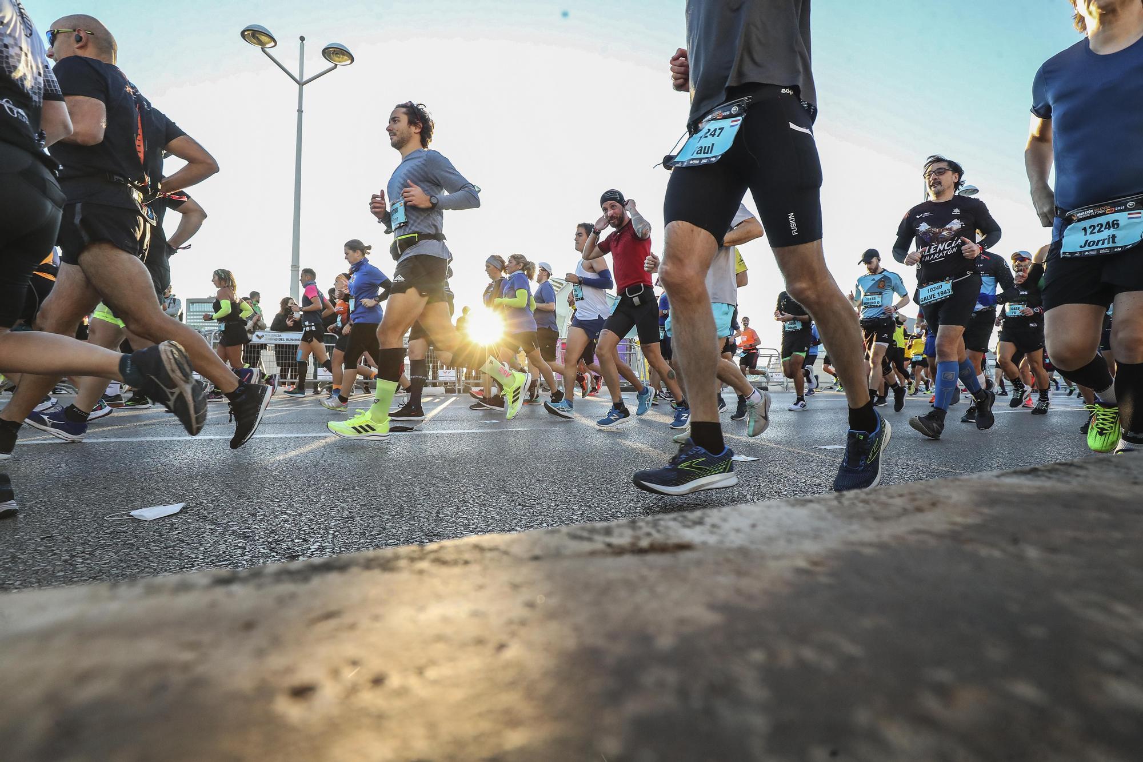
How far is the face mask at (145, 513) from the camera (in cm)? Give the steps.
Endpoints: (106, 519), (182, 508)
True size ≈ 21.5 cm
Size in pixels = √((182 - 106)² + (519 - 508)²) = 77 px
Focal length ≈ 620 px
Distance from the camera = focal length × true size / size in pixels = 620 × 21.5 / 77 = 173.1 cm
